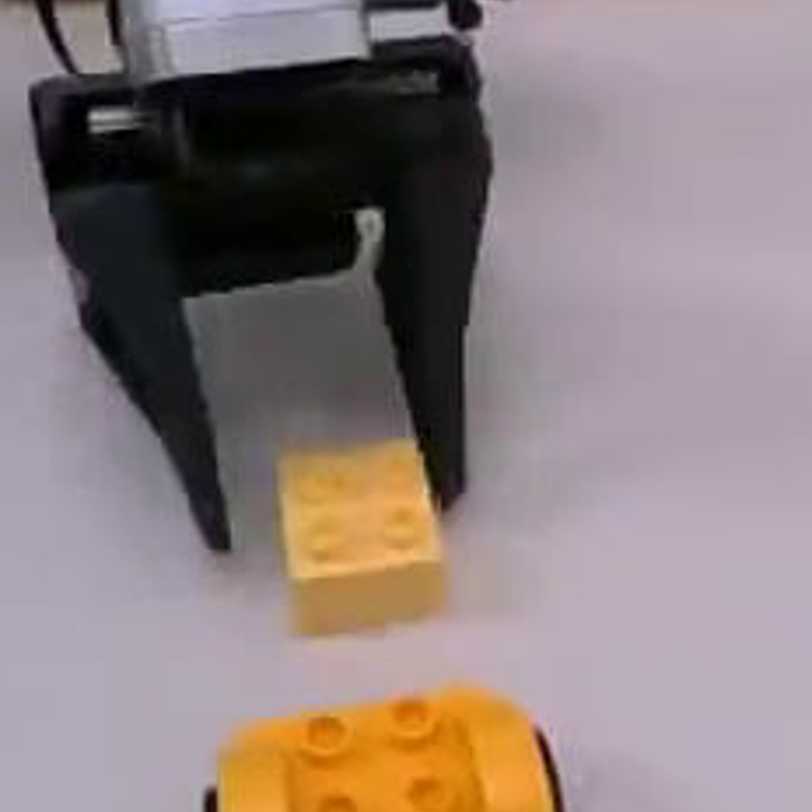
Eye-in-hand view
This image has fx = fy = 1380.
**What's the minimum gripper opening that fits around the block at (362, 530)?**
1.3 inches

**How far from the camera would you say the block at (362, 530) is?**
11.4 inches

